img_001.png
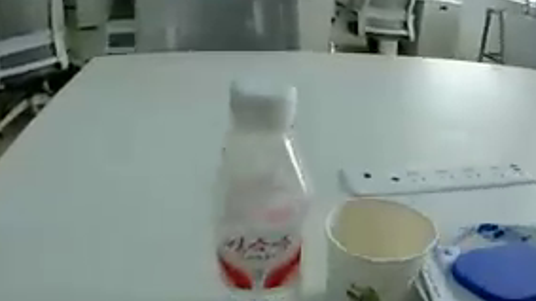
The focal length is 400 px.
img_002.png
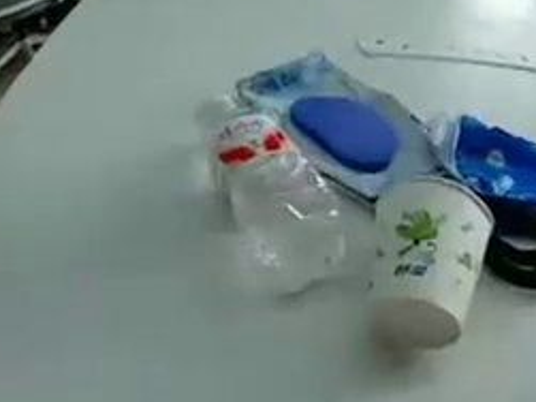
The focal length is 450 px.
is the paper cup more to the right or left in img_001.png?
Right.

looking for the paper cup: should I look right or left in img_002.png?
Right.

